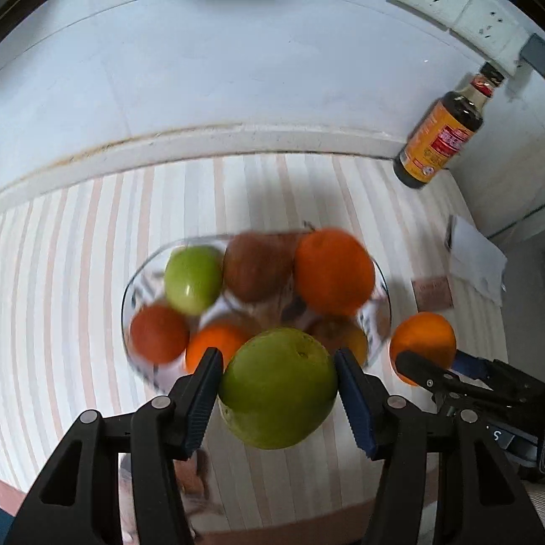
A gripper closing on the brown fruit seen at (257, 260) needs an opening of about 5.8 centimetres.
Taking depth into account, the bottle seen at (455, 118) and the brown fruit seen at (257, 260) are 29.3 centimetres apart.
